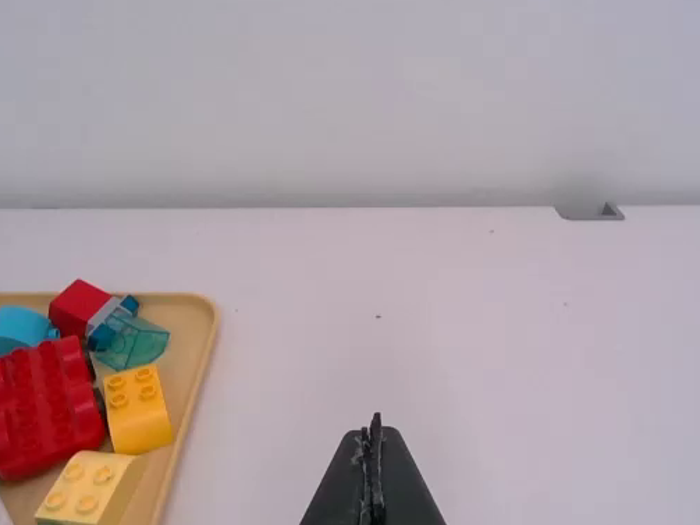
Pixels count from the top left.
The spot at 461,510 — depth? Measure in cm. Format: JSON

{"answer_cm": 28.6}

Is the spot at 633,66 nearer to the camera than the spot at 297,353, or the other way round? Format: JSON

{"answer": "spot at 297,353"}

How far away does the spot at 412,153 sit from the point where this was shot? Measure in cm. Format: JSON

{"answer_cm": 56.4}

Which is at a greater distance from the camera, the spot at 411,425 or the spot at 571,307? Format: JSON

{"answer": "spot at 571,307"}

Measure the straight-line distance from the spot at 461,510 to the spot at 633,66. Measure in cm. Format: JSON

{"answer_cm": 45.5}

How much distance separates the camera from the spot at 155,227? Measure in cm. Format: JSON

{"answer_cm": 53.4}

